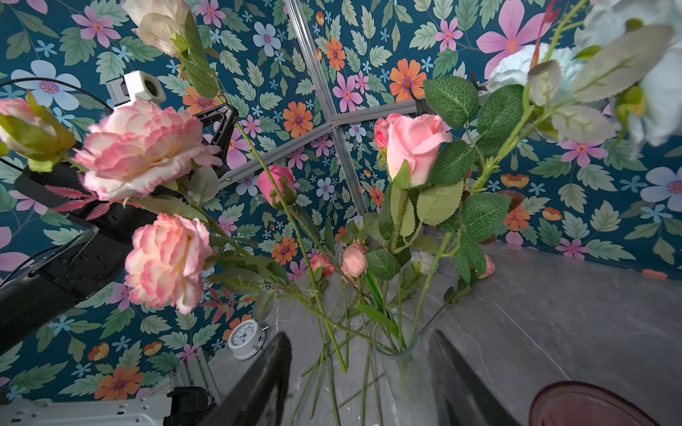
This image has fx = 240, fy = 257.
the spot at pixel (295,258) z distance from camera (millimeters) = 920
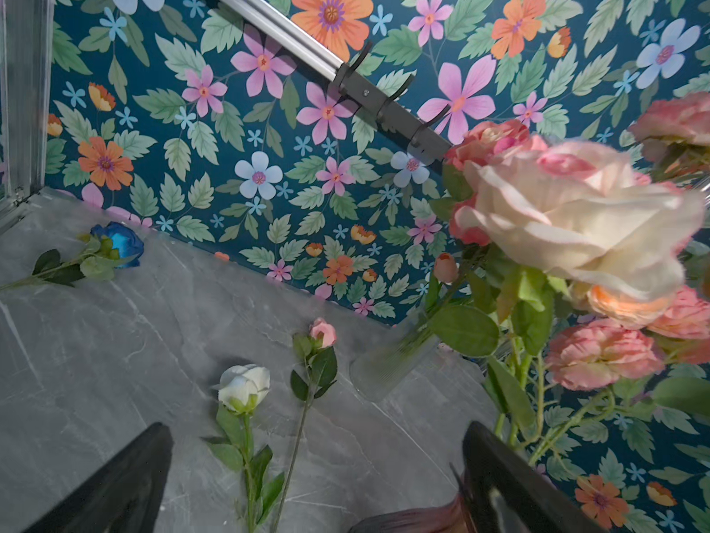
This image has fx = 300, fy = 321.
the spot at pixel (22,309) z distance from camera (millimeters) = 318
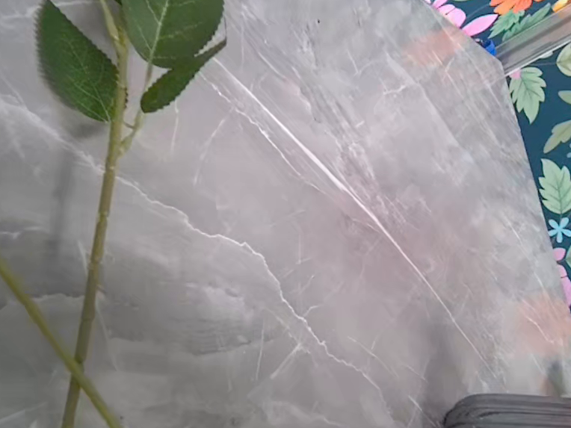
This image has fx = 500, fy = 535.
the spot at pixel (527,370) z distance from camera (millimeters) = 492
